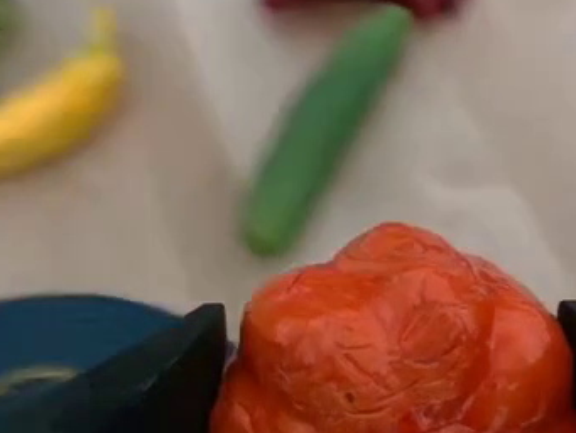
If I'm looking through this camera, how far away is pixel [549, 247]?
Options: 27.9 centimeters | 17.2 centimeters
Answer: 27.9 centimeters
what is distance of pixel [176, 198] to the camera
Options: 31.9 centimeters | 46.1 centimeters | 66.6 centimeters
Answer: 31.9 centimeters
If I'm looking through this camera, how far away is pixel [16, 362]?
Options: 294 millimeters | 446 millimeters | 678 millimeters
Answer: 294 millimeters
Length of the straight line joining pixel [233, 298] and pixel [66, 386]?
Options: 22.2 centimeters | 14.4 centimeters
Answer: 22.2 centimeters
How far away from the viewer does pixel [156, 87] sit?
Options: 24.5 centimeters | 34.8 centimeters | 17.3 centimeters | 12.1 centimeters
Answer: 34.8 centimeters
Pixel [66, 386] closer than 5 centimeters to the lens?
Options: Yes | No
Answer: No
